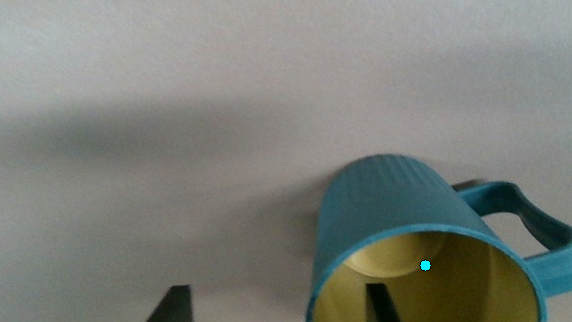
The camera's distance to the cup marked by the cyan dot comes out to 22 centimetres.
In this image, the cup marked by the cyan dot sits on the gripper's right.
